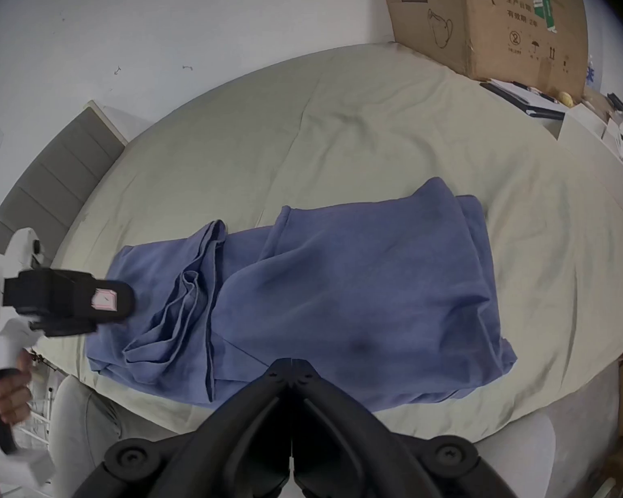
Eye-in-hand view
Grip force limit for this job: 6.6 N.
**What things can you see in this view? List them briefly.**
Blue cloth, pale covered surface, cardboard box, wall, grey padded panel, black gripper, another robot arm, a hand

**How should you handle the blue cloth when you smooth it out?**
Pinch it gently by an edge and pull slowly so the folds open without snagging.

**What is the Euclidean distance between pixel (346, 417) and the bunched ridge at (188, 301)? (Unit: mm) Leave out the unit.**
175

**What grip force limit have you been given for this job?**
The grip force limit is 6.6 N.

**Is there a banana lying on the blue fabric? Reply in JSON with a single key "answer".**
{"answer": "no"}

